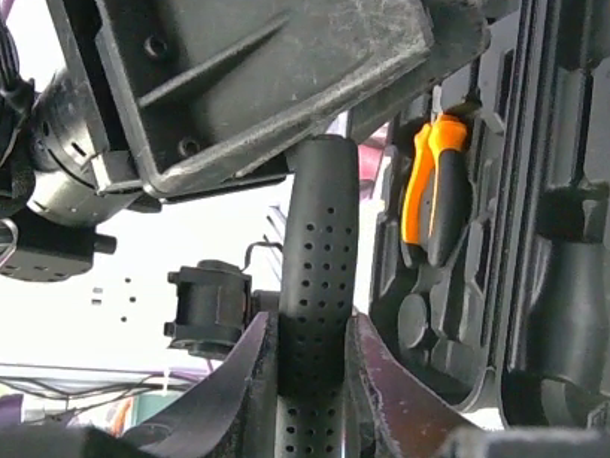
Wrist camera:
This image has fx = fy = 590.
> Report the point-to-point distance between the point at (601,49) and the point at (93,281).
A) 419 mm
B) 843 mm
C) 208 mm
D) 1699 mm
A)
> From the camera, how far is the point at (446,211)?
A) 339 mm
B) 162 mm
A)
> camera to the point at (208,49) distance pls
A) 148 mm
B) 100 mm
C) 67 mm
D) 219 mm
A)
